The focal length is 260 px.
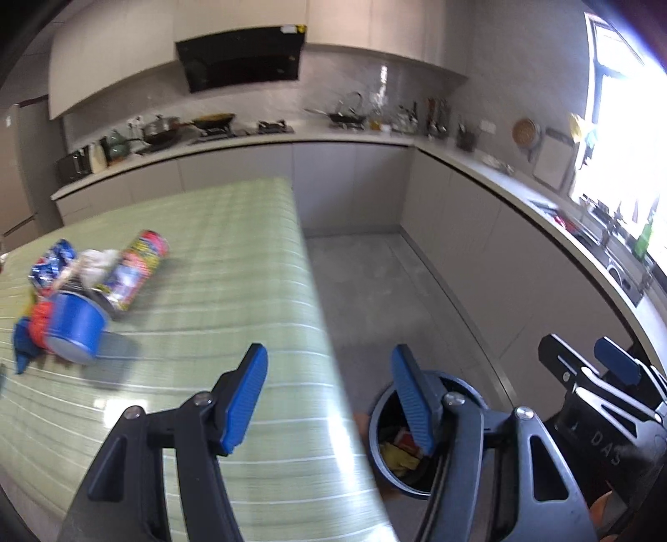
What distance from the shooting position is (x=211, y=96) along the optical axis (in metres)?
1.406

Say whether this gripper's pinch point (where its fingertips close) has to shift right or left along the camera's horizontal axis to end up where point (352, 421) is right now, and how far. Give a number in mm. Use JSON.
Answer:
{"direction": "right", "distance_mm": 22}

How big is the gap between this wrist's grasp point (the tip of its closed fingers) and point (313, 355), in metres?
0.100

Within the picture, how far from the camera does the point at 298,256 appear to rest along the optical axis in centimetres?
34.8

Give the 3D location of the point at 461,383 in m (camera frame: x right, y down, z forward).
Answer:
(0.249, 0.182, 0.399)

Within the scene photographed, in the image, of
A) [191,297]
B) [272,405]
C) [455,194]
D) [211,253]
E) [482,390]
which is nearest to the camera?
[272,405]

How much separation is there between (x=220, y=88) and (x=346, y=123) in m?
1.022

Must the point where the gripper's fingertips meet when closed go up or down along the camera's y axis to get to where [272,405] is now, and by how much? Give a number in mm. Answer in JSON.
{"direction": "down", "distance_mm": 62}

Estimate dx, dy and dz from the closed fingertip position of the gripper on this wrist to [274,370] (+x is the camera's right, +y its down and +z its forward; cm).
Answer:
(-4.4, 4.0, 7.8)

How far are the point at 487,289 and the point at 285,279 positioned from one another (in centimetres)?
118.9

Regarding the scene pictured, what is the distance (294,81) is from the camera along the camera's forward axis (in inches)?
58.49

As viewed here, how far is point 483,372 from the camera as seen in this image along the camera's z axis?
1.093 metres

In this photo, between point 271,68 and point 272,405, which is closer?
point 272,405

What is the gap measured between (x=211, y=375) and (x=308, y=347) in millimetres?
93

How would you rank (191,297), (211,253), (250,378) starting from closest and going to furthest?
1. (250,378)
2. (191,297)
3. (211,253)

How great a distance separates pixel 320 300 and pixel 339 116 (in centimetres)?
132.3

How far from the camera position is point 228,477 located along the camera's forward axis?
13.5 centimetres

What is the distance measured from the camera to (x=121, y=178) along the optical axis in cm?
120.3

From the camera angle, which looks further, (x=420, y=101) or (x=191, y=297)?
(x=420, y=101)

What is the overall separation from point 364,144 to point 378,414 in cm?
158.2

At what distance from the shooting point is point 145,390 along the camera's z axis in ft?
0.579

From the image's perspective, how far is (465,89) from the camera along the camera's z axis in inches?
54.30

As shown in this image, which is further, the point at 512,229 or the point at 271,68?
the point at 271,68

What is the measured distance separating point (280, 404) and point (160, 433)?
0.138 metres

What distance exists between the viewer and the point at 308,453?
0.157 metres

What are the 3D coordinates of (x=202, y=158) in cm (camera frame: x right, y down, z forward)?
(-76.3, -77.8, 130.1)

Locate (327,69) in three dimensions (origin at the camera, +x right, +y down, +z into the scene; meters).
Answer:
(0.008, -1.662, 1.453)
